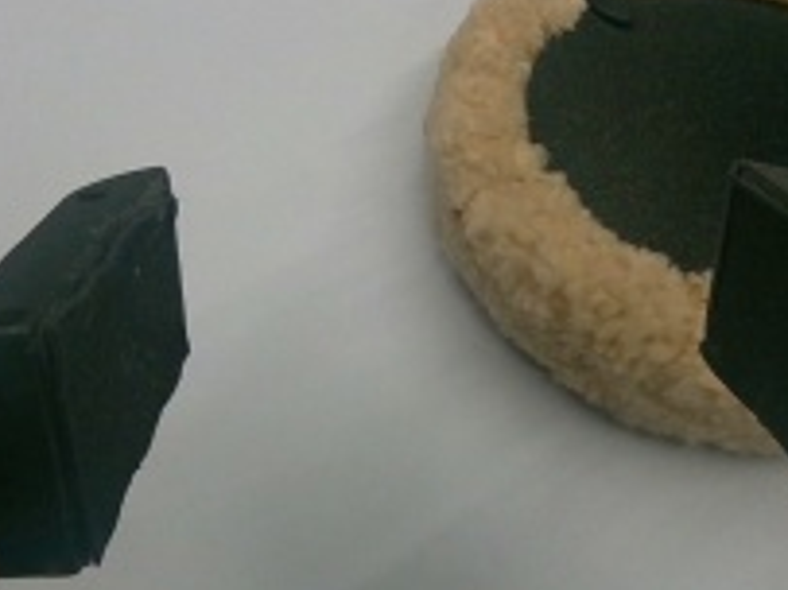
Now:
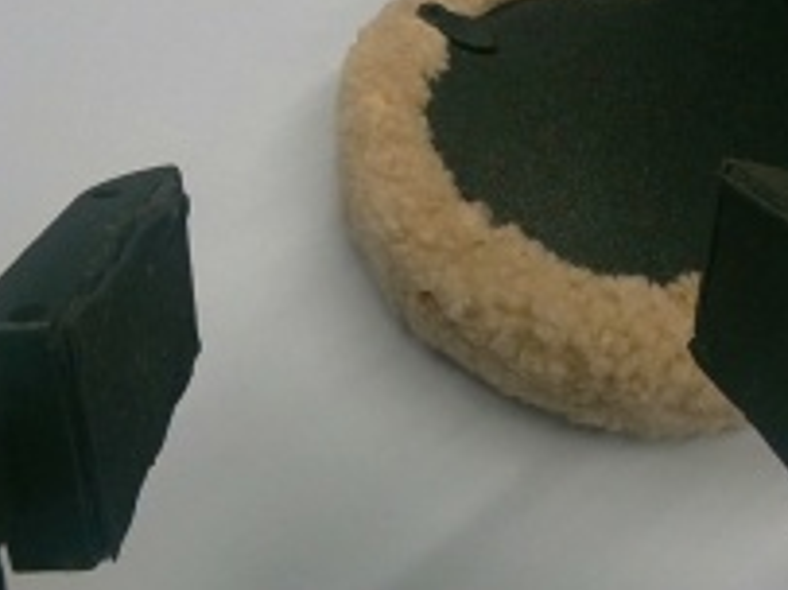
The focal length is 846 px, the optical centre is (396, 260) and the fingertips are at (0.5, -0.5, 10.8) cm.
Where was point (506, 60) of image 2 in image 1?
[636, 37]
